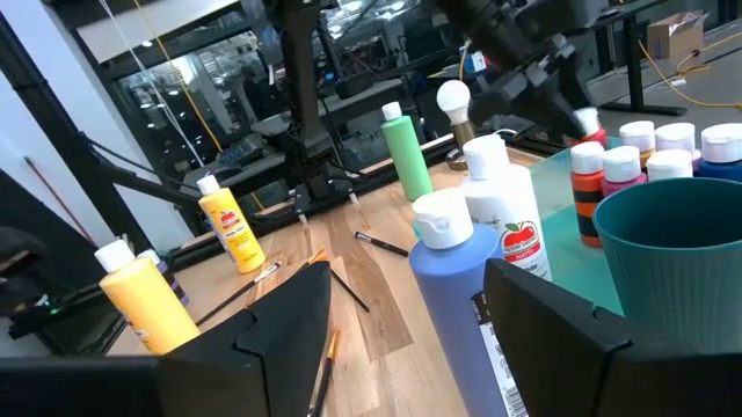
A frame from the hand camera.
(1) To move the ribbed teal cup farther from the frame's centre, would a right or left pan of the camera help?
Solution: Left.
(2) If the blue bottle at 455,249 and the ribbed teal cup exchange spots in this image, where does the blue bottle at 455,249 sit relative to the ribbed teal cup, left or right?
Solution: Right.
